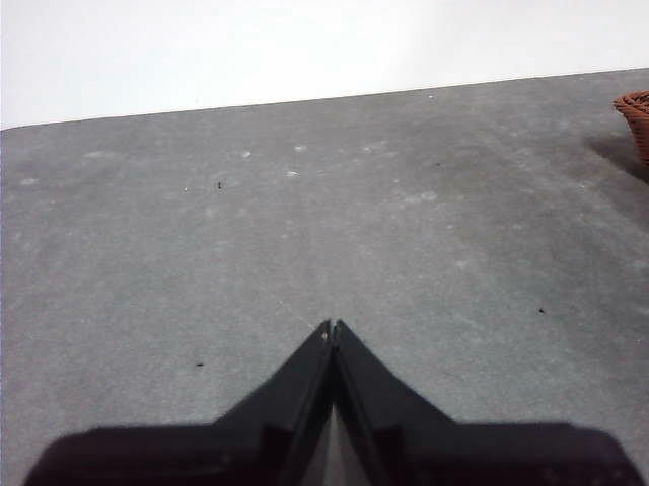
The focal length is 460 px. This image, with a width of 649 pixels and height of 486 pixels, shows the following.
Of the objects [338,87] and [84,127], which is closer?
[84,127]

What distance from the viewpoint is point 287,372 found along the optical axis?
9.8 cm

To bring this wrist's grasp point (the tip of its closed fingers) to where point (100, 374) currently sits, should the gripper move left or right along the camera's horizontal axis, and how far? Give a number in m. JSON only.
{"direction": "left", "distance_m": 0.135}

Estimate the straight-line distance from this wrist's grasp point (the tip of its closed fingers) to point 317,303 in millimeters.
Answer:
185

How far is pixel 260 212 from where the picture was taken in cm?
42.5

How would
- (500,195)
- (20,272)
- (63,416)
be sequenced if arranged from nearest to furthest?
(63,416) → (20,272) → (500,195)

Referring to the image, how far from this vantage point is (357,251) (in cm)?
36.7

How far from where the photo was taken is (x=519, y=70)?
752 mm

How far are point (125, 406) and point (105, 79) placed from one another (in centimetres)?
54.2

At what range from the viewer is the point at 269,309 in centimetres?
31.3

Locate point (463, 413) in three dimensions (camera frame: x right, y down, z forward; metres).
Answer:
(0.068, 0.089, 0.240)

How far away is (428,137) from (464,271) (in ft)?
0.892

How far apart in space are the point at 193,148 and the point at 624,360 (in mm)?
486

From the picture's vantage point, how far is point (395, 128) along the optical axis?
0.596m

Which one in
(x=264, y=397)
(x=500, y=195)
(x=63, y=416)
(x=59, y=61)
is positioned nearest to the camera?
(x=264, y=397)

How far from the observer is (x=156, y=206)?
44.1 cm

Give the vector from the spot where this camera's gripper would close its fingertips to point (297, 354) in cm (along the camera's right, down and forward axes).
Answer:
(-0.8, -0.1, -2.5)

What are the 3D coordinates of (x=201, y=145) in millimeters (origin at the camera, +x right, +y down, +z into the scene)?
(-162, -122, 572)

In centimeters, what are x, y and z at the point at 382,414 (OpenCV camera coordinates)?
(0.9, 3.0, 8.2)

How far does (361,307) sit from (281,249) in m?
0.094

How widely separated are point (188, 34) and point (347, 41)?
224 mm

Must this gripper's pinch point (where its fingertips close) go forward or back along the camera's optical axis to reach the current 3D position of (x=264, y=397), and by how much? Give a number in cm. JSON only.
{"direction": "back", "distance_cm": 4.5}

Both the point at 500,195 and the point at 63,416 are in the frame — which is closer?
the point at 63,416

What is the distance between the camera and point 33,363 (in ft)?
0.919

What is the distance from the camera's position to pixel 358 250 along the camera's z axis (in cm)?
36.8

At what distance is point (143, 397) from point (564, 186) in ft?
1.321
